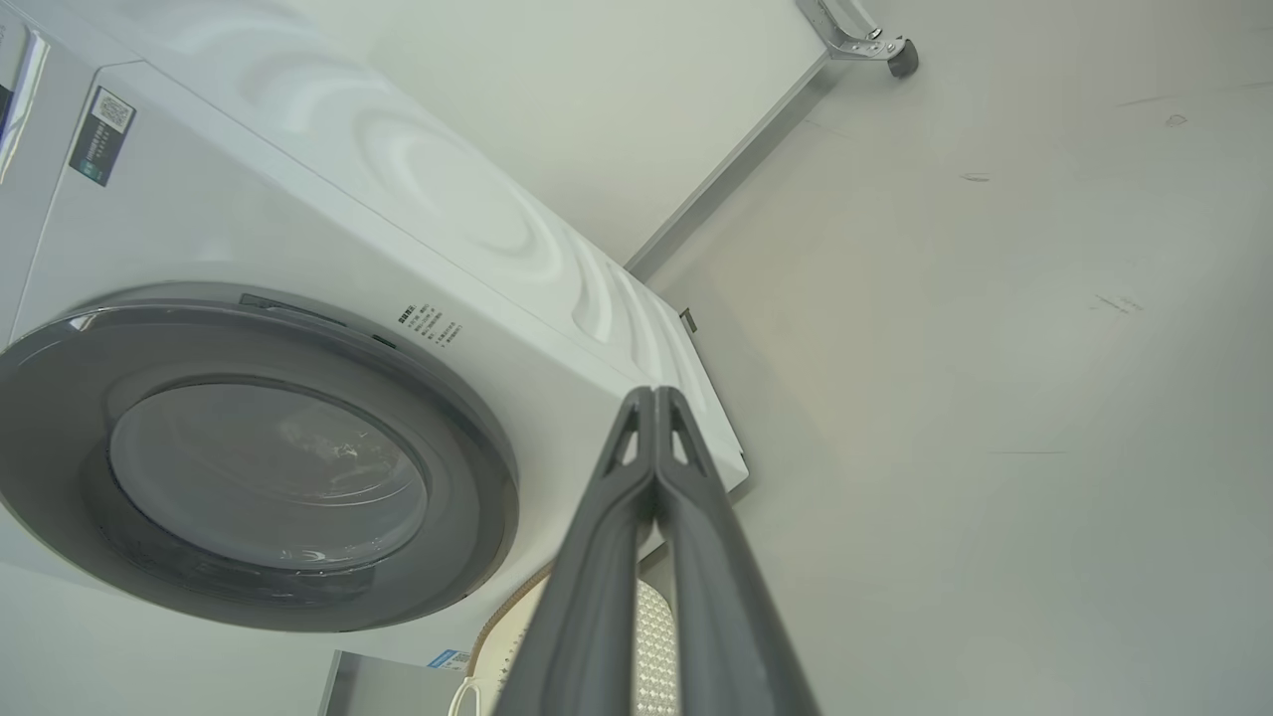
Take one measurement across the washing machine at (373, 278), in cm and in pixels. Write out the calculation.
Real size ≈ 75.3 cm
Opposite edges: (373, 72), (373, 653)
Size in the image = 653 - 72 = 581 px
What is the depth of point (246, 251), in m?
0.344
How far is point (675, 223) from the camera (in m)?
1.081
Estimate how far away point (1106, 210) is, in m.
0.478
